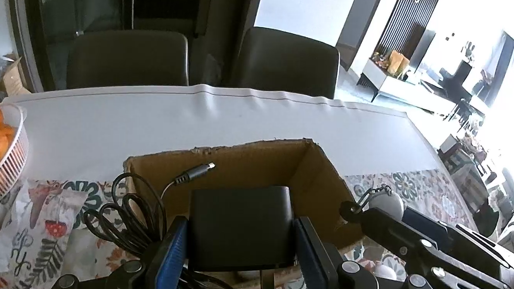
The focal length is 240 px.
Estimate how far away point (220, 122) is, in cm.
51.6
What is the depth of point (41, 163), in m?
0.35
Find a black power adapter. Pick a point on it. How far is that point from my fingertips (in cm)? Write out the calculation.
Where the fingertips would meet: pixel (240, 223), depth ~ 13.1 cm
Black power adapter: pixel (240, 229), depth ~ 11.0 cm
Forward = object depth - fingertip depth = 11.0 - 13.1 = -2.1 cm
Right of the fingertips ~ 0.0 cm
Down from the fingertips ~ -0.3 cm
Distance = sqrt(forward**2 + right**2 + down**2) = sqrt((-2.1)**2 + 0.0**2 + (-0.3)**2) = 2.1 cm
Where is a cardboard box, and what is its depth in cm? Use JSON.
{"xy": [298, 165], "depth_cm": 33.6}
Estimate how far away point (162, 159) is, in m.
0.24
